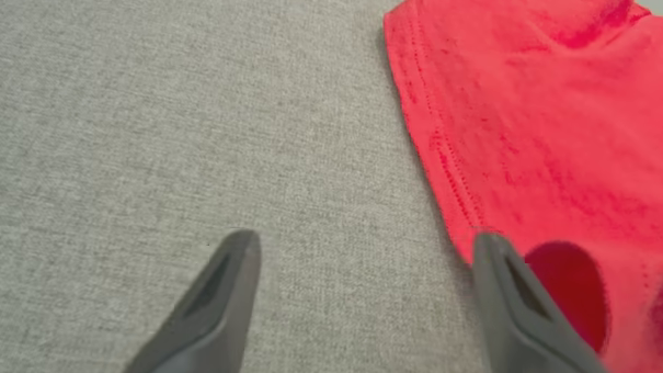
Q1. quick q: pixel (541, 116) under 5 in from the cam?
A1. No

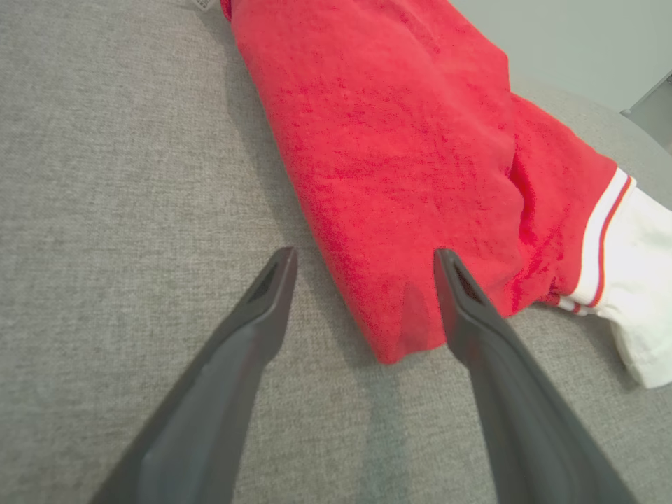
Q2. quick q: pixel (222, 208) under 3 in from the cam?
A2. No

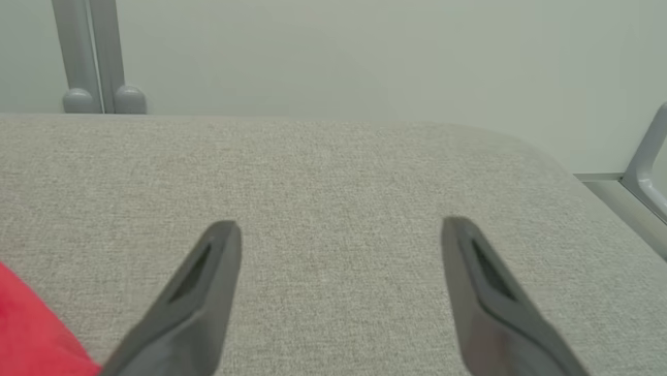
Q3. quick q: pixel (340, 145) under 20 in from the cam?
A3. Yes

